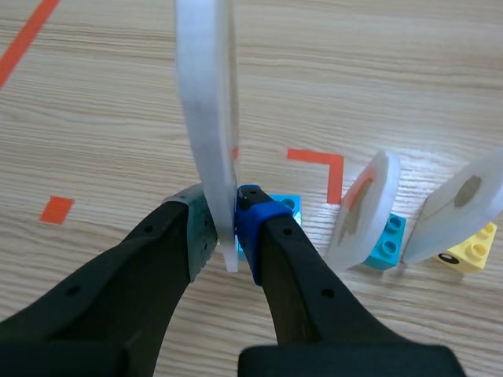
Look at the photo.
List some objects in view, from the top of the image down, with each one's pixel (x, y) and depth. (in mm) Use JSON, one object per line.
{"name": "yellow toy block", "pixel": [471, 255], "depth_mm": 176}
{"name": "blue toy block", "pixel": [384, 255], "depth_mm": 174}

